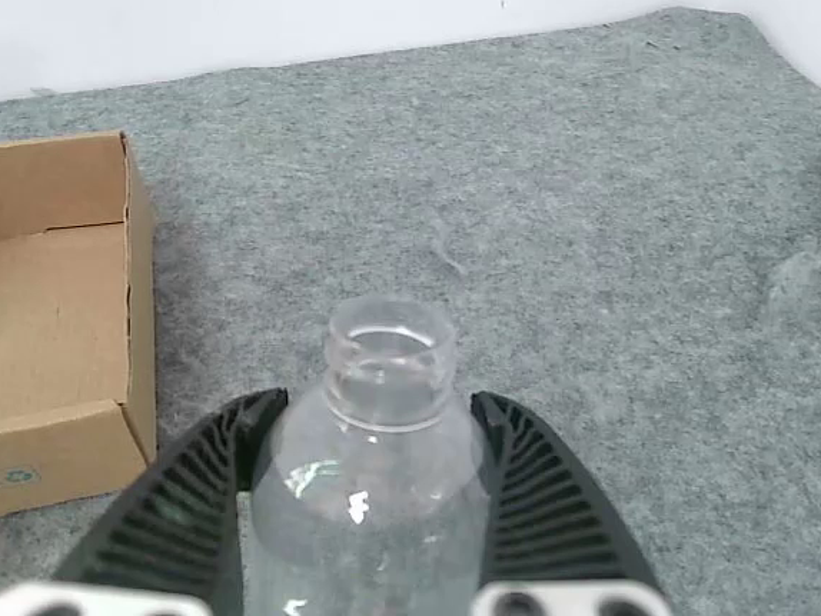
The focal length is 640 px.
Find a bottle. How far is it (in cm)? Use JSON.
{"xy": [368, 505], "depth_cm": 10.4}
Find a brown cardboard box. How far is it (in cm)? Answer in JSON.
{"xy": [35, 330], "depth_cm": 29.0}
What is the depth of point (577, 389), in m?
0.289
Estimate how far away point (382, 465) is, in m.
0.106
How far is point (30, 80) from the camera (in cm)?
41.7
